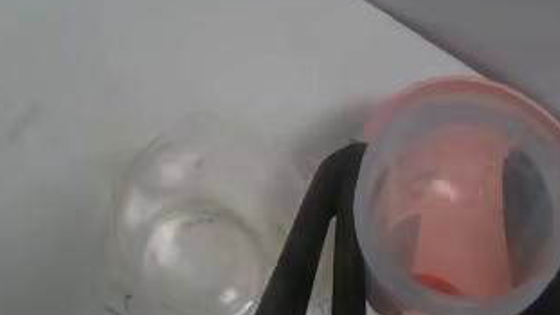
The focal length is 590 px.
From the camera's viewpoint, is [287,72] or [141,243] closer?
[141,243]

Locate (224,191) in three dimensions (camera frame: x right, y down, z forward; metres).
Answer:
(-0.029, 0.020, 0.338)

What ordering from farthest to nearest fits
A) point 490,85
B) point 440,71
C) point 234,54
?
point 440,71
point 234,54
point 490,85

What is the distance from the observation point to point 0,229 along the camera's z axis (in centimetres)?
31.2

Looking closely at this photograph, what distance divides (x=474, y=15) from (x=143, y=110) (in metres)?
0.210

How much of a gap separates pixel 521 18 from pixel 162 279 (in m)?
0.259

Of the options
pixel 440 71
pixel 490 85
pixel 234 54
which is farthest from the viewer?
pixel 440 71

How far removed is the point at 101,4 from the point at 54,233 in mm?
136

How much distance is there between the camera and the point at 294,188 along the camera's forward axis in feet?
1.137

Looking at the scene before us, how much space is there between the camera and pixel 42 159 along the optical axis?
328 mm

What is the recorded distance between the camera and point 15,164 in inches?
12.76

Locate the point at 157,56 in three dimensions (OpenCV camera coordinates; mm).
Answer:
(-68, -57, 360)

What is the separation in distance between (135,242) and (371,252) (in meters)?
0.249

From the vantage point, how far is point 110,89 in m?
0.348

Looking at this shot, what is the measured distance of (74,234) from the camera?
31.7 cm

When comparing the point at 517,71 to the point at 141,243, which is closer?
the point at 141,243

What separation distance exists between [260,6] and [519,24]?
0.538 feet

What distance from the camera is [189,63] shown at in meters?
0.363

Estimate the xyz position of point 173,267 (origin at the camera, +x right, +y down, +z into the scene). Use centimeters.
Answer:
(-5.4, 5.8, 31.8)

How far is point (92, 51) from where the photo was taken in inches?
13.92

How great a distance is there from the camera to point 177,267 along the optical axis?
318mm

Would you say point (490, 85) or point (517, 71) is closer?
point (490, 85)

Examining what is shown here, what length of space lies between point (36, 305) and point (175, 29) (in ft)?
0.559
